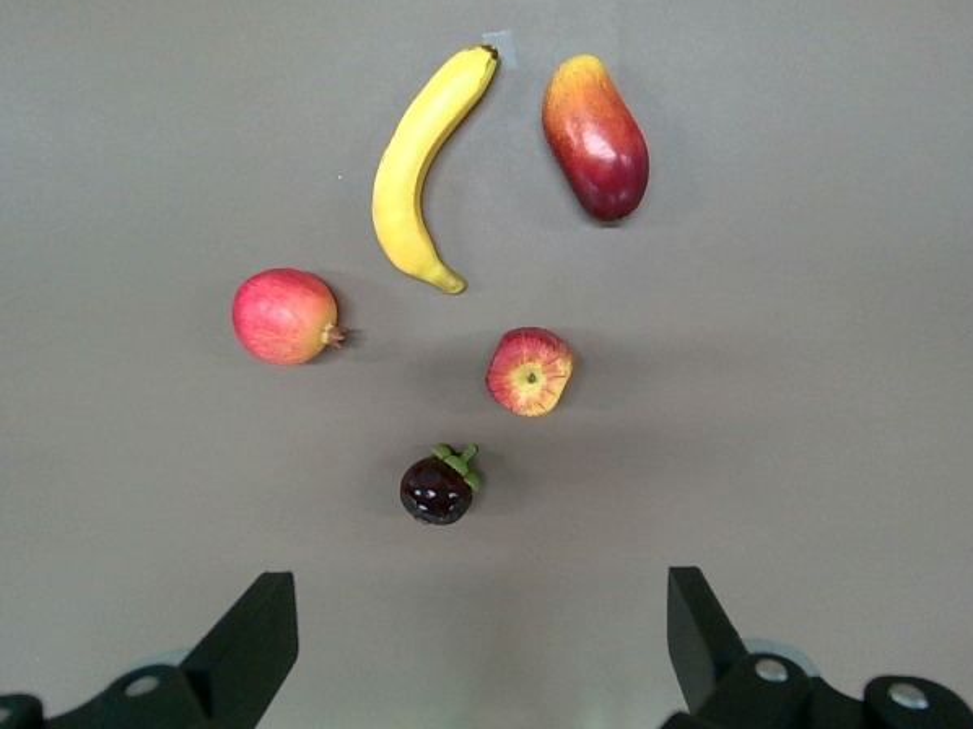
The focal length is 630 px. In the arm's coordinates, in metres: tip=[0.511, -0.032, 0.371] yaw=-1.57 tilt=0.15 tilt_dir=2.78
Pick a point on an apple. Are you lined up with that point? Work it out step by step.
Apple: at (532, 362)
Where the gripper would land: (537, 317)
Offset right in the image ≈ -0.001 m
Offset up in the image ≈ -0.023 m
Image right, in the arm's axes = (cos(yaw), sin(yaw)) = (cos(-1.57), sin(-1.57)) = (0.001, -1.000)
Image up, in the arm's axes = (-sin(yaw), cos(yaw)) = (1.000, 0.001)
Move = offset right · image right + offset up · image up = -0.001 · (0.001, -1.000) + (-0.023) · (1.000, 0.001) = (-0.023, 0.001) m
New position = tip + move = (0.511, -0.032) + (-0.023, 0.001) = (0.488, -0.031) m
Length of the move = √((-0.023)² + 0.001²) = 0.023 m
Lined up (within 0.02 m)? 0.023 ≥ 0.02, so no
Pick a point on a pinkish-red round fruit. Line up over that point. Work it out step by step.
Pinkish-red round fruit: at (283, 306)
Where the gripper would land: (537, 317)
Offset right in the image ≈ -0.188 m
Offset up in the image ≈ 0.023 m
Image right, in the arm's axes = (cos(yaw), sin(yaw)) = (cos(-1.57), sin(-1.57)) = (0.001, -1.000)
Image up, in the arm's axes = (-sin(yaw), cos(yaw)) = (1.000, 0.001)
Move = offset right · image right + offset up · image up = -0.188 · (0.001, -1.000) + 0.023 · (1.000, 0.001) = (0.023, 0.188) m
New position = tip + move = (0.511, -0.032) + (0.023, 0.188) = (0.534, 0.156) m
Length of the move = √(0.023² + 0.188²) = 0.189 m
Lined up to begin with (within 0.02 m)? 0.189 ≥ 0.02, so no
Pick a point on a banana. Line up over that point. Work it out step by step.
Banana: at (453, 90)
Where the gripper would land: (537, 317)
Offset right in the image ≈ -0.058 m
Offset up in the image ≈ 0.178 m
Image right, in the arm's axes = (cos(yaw), sin(yaw)) = (cos(-1.57), sin(-1.57)) = (0.001, -1.000)
Image up, in the arm's axes = (-sin(yaw), cos(yaw)) = (1.000, 0.001)
Move = offset right · image right + offset up · image up = -0.058 · (0.001, -1.000) + 0.178 · (1.000, 0.001) = (0.178, 0.058) m
New position = tip + move = (0.511, -0.032) + (0.178, 0.058) = (0.689, 0.026) m
Length of the move = √(0.178² + 0.058²) = 0.187 m
Lined up to begin with (within 0.02 m)? 0.187 ≥ 0.02, so no
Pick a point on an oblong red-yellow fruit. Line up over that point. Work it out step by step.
Oblong red-yellow fruit: at (594, 135)
Where the gripper would land: (537, 317)
Offset right in the image ≈ 0.045 m
Offset up in the image ≈ 0.141 m
Image right, in the arm's axes = (cos(yaw), sin(yaw)) = (cos(-1.57), sin(-1.57)) = (0.001, -1.000)
Image up, in the arm's axes = (-sin(yaw), cos(yaw)) = (1.000, 0.001)
Move = offset right · image right + offset up · image up = 0.045 · (0.001, -1.000) + 0.141 · (1.000, 0.001) = (0.141, -0.045) m
New position = tip + move = (0.511, -0.032) + (0.141, -0.045) = (0.652, -0.077) m
Length of the move = √(0.141² + (-0.045)²) = 0.148 m
Lined up to begin with (within 0.02 m)? 0.148 ≥ 0.02, so no
